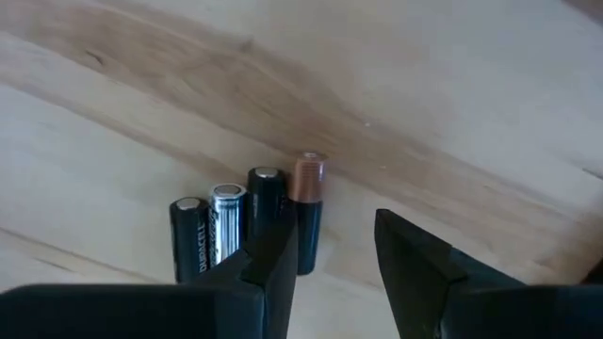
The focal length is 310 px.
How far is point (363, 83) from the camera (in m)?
0.110
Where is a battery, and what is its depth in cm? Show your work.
Pixel: (227, 193)
Edges: (209, 225), (243, 225)
Apparent size = 243 − 209 = 34 px
Physical size ≈ 1.3 cm
Depth = focal length × physical size ÷ apparent size = 310 × 1.3 ÷ 34 = 11.9 cm
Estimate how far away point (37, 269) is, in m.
0.132
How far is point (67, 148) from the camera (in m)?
0.115
